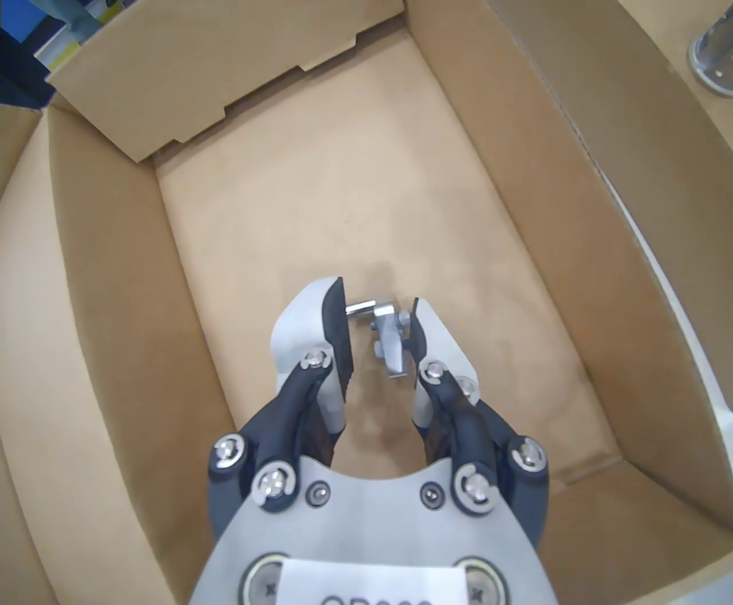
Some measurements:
**Tell me the distance from the viewpoint to the spot at pixel x=102, y=245.**
0.131m

**hey which is further back, the spot at pixel x=205, y=274 or the spot at pixel x=73, y=408**
the spot at pixel x=205, y=274

**Okay, the spot at pixel x=341, y=314 versus the spot at pixel x=508, y=430: which one's closer to the camera?**
the spot at pixel x=508, y=430

**Tell me which of the spot at pixel x=449, y=449 and the spot at pixel x=66, y=298 sits nearer to the lens.**
the spot at pixel x=449, y=449

**What is the direct line distance between the spot at pixel x=73, y=408 and the spot at pixel x=102, y=245?**
0.078m

